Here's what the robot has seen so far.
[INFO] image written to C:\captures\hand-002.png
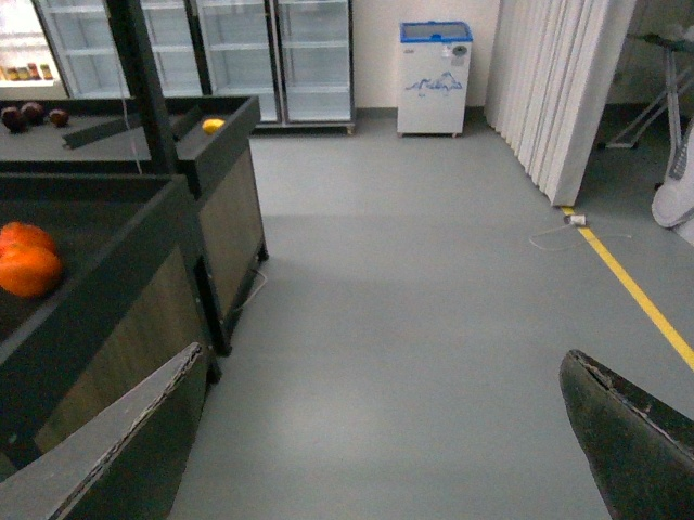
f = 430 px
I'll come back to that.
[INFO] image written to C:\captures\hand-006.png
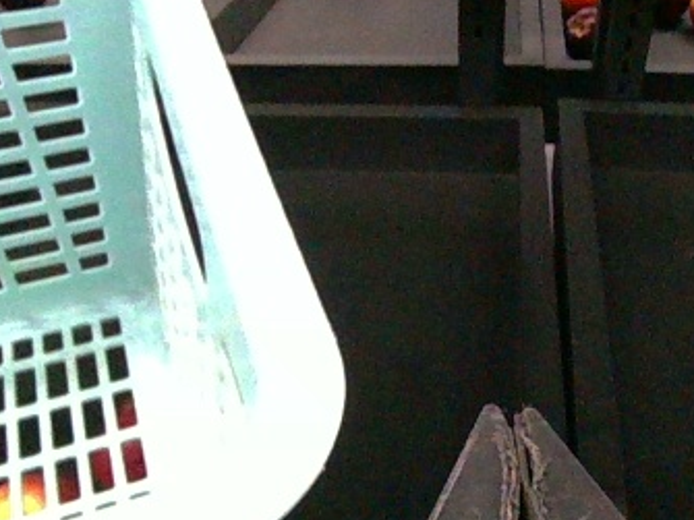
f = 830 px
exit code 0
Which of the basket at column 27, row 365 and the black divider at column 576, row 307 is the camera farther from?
Of the basket at column 27, row 365 and the black divider at column 576, row 307, the one with the larger depth is the black divider.

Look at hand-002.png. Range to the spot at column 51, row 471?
The spot at column 51, row 471 has a depth from the camera of 62 mm.

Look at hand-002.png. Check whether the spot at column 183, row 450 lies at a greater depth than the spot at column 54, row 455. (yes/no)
yes

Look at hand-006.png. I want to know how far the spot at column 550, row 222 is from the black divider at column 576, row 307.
The distance separating the spot at column 550, row 222 and the black divider at column 576, row 307 is roughly 122 mm.

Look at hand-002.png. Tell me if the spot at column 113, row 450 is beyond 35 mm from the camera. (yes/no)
yes

